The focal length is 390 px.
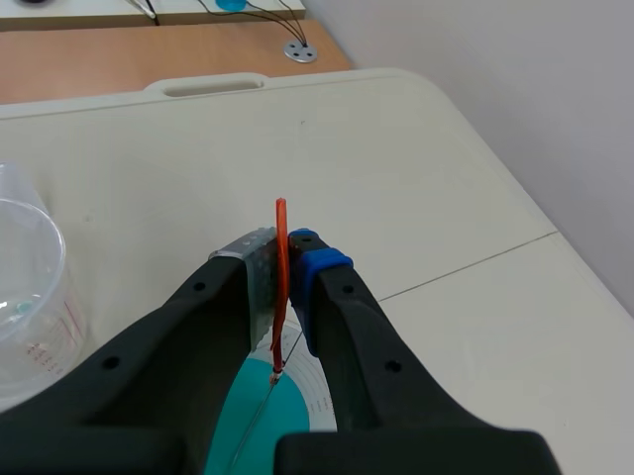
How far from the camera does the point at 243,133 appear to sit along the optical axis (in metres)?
0.38

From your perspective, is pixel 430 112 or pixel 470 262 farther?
pixel 430 112

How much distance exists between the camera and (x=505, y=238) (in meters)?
0.38

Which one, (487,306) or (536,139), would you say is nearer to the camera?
(487,306)

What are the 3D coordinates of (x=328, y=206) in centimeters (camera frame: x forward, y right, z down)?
(35.3, 0.5, -2.6)

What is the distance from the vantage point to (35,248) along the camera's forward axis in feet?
0.70

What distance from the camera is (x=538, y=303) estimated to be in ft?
1.14

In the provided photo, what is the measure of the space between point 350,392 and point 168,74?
758 mm

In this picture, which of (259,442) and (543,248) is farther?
(543,248)

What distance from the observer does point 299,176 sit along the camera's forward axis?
0.36 m

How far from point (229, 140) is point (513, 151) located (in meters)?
0.42

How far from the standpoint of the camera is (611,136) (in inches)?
17.73

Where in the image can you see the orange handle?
(280, 288)

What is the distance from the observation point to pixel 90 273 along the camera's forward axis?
273mm

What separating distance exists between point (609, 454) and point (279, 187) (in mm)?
336

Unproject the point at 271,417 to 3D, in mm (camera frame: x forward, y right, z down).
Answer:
(234, -31, 110)

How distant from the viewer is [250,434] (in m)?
0.23

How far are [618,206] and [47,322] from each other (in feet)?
1.88
